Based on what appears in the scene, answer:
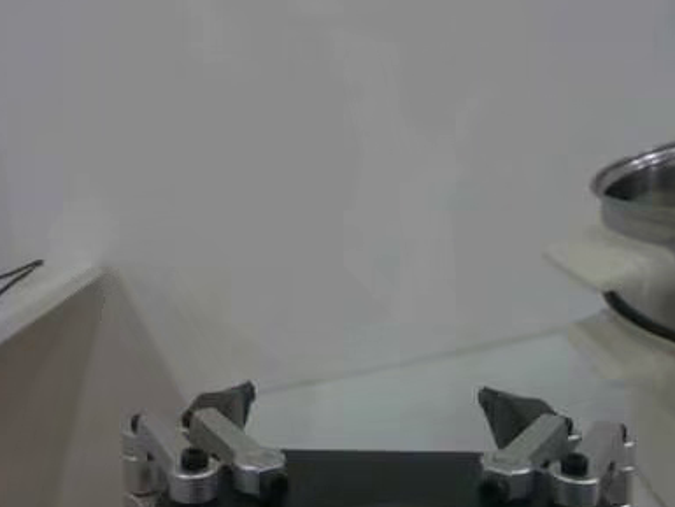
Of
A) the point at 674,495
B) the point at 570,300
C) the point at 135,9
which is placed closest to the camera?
the point at 674,495

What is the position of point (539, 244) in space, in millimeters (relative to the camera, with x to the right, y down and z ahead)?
(226, -10, 641)

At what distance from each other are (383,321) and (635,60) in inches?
15.22

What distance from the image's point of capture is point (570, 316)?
66.1 cm

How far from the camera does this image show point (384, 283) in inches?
26.22

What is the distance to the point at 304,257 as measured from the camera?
66.5 cm

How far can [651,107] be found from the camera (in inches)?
23.37

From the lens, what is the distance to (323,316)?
26.87 inches

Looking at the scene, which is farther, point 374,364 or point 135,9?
point 374,364

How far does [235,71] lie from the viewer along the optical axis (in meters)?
0.61

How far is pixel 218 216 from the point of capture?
2.164 ft

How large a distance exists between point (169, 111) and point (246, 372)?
31.9cm

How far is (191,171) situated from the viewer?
64.7 centimetres

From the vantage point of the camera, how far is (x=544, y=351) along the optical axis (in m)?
0.63

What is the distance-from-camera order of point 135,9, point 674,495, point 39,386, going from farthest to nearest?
point 39,386
point 135,9
point 674,495

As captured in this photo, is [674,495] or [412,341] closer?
[674,495]

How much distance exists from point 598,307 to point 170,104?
0.53 m

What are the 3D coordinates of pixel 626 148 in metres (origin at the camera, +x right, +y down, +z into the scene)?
(0.309, -0.112, 0.607)

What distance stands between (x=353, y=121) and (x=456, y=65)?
0.12 meters

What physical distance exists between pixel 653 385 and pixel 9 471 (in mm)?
793

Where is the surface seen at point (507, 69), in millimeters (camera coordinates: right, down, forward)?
(177, -191, 595)

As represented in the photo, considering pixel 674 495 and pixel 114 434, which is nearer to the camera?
pixel 674 495

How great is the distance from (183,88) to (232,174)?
105 mm
